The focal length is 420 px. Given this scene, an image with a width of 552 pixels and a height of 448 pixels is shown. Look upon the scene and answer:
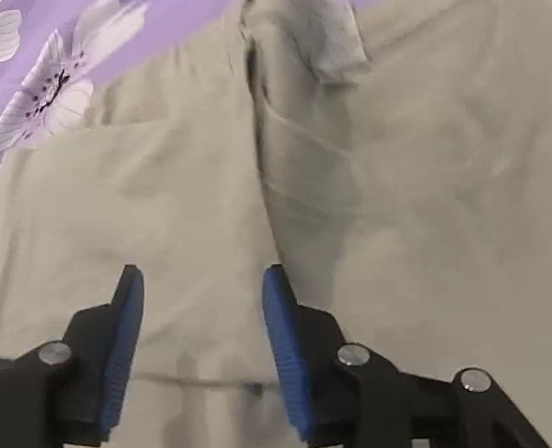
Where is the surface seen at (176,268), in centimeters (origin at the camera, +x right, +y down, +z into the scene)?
(-4.0, 1.8, 16.7)

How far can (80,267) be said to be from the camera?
0.636 feet

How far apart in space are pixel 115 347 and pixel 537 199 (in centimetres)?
12.4

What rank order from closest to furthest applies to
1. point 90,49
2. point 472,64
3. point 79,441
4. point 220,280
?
point 79,441 < point 472,64 < point 220,280 < point 90,49

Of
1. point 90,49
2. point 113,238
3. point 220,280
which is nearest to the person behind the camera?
point 220,280

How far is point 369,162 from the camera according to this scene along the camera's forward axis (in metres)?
0.14

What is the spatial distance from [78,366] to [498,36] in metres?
0.16

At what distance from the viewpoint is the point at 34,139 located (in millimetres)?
305

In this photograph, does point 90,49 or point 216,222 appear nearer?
point 216,222

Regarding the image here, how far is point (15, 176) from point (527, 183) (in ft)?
0.93

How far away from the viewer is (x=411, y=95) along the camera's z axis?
13.9cm

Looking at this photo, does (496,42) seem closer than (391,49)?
Yes

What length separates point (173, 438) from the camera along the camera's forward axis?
14.1 cm

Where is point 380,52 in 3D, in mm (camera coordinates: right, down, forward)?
(42, -64, 149)

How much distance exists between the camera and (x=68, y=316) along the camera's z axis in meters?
0.19

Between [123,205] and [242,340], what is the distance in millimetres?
97

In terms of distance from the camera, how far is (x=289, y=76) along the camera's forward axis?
0.14 metres

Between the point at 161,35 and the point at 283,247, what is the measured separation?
19.0cm

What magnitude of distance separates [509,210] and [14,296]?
0.819 ft

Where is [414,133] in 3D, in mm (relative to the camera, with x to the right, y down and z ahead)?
(48, -29, 136)

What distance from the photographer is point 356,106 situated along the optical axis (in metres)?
0.15

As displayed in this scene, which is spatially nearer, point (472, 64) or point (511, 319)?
point (511, 319)

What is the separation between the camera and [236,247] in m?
0.15
